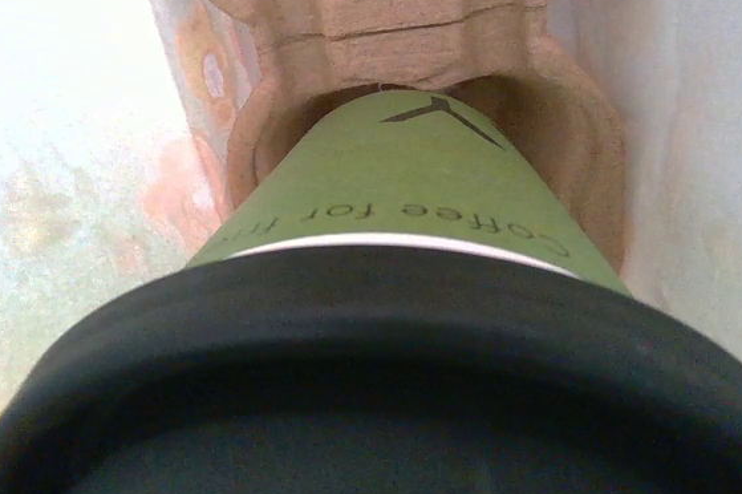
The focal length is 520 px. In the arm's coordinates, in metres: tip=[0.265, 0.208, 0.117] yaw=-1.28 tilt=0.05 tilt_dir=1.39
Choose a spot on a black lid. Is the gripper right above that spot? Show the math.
Black lid: at (390, 404)
Where the gripper would land: (390, 179)
Offset right in the picture: about 0.003 m
Offset up in the picture: about 0.026 m (as if seen from straight overhead; perspective puts the point's pixel below the landing spot)
Picture right, in the arm's axes = (cos(yaw), sin(yaw)) = (cos(-1.28), sin(-1.28)) = (0.287, -0.958)
Picture up, in the arm's axes = (-sin(yaw), cos(yaw)) = (0.958, 0.287)
Move = offset right * picture right + offset up * picture up = 0.003 * (0.287, -0.958) + 0.026 * (0.958, 0.287) = (0.026, 0.005) m
New position = tip + move = (0.265, 0.208) + (0.026, 0.005) = (0.291, 0.213) m
Distance to move = sqrt(0.026^2 + 0.005^2) = 0.026 m
Lined up (within 0.02 m)? 0.026 >= 0.02, so no
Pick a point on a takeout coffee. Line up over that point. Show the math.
Takeout coffee: at (404, 185)
Where the gripper would land: (390, 179)
Offset right in the picture: about 0.004 m
Offset up in the picture: about 0.034 m
Picture right, in the arm's axes = (cos(yaw), sin(yaw)) = (cos(-1.28), sin(-1.28)) = (0.287, -0.958)
Picture up, in the arm's axes = (-sin(yaw), cos(yaw)) = (0.958, 0.287)
Move = offset right * picture right + offset up * picture up = 0.004 * (0.287, -0.958) + 0.034 * (0.958, 0.287) = (0.034, 0.006) m
New position = tip + move = (0.265, 0.208) + (0.034, 0.006) = (0.299, 0.214) m
Distance to move = sqrt(0.034^2 + 0.006^2) = 0.035 m
Lined up before moving (within 0.02 m)? 0.035 >= 0.02, so no
